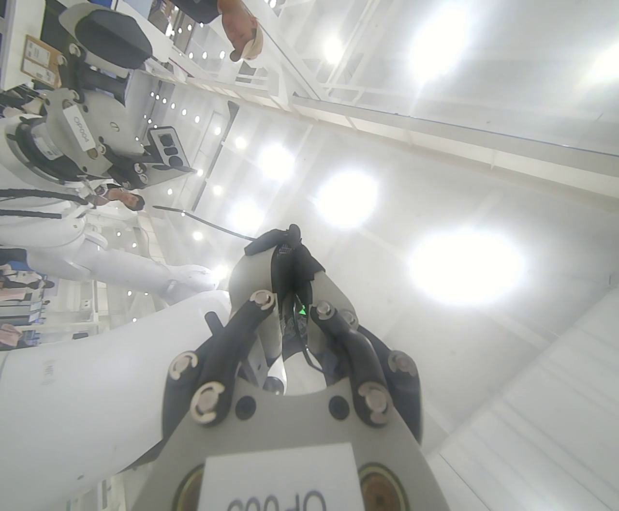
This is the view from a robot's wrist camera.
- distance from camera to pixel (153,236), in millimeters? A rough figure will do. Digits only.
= 5448
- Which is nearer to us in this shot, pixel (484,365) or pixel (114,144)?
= pixel (114,144)
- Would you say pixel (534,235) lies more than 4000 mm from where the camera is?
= nope
